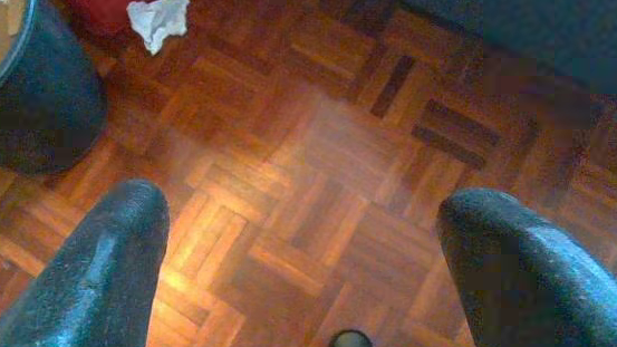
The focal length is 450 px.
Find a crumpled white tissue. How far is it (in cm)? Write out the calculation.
Location: (160, 18)
Opposite edges: (134, 31), (186, 13)
Apparent size = sqrt((186 - 134)**2 + (31 - 13)**2) = 55 px
True size ~ 9.7 cm
Depth = focal length * true size / apparent size = 450 * 9.7 / 55 = 79.4 cm
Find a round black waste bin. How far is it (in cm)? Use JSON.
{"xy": [12, 82], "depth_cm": 46.7}
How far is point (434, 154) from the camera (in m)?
0.707
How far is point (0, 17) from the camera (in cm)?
60.6
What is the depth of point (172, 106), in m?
0.753
